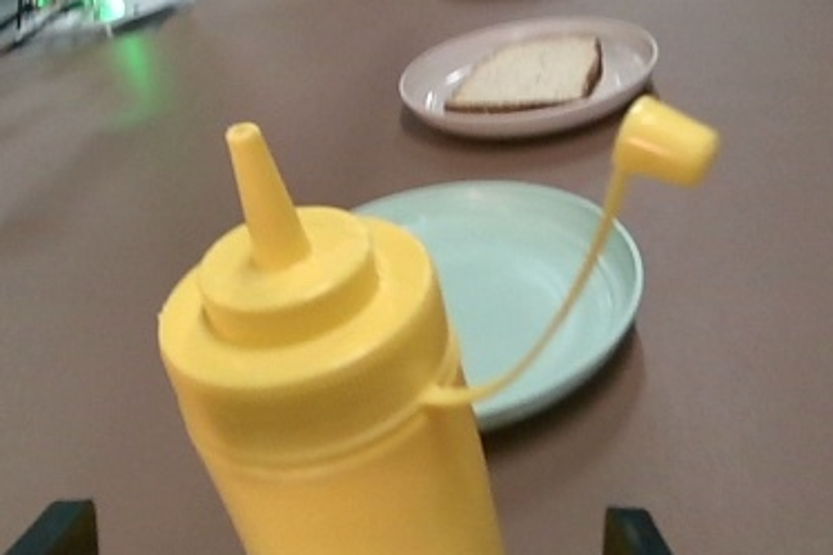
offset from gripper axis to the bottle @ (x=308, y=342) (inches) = left: 0.4, up: 1.3
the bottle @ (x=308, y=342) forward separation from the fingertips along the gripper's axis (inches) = 0.2
